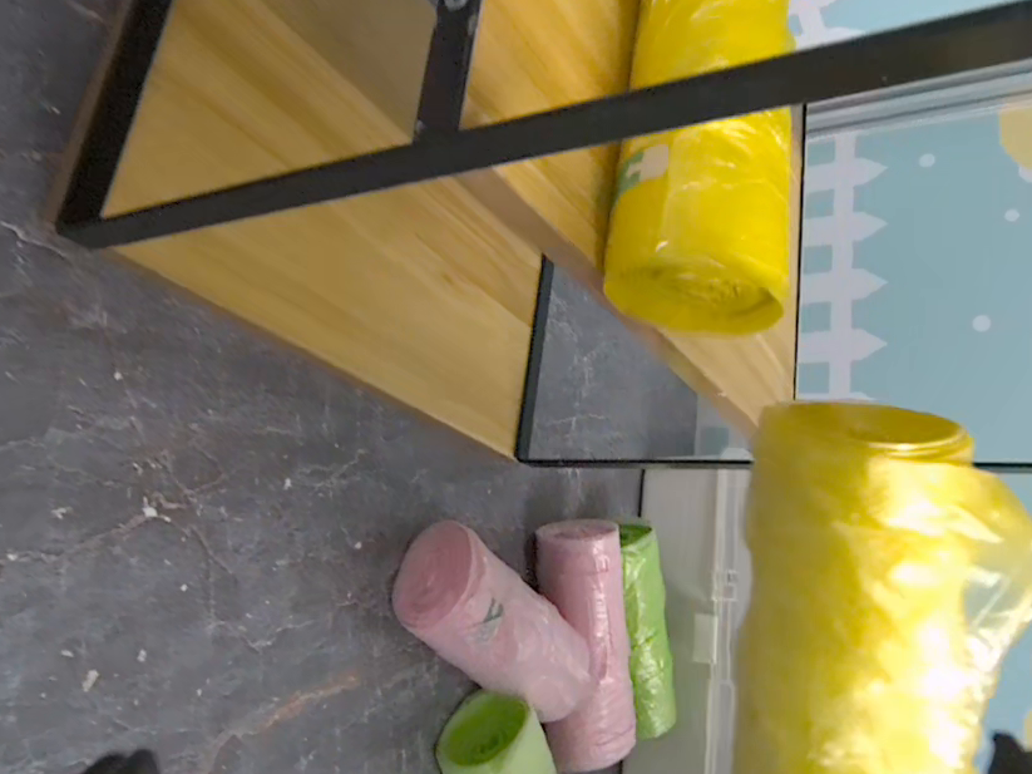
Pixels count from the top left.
How far is the pink roll at 460,595 located from the green roll at 493,747?
(A) 9.2 cm
(B) 4.7 cm
Answer:
A
Report the depth value at the yellow roll at 903,563.
(A) 7.8 cm
(B) 16.8 cm
(C) 3.6 cm
Answer:
B
width of the pink roll at 460,595?
(A) 2.8 cm
(B) 5.1 cm
Answer:
B
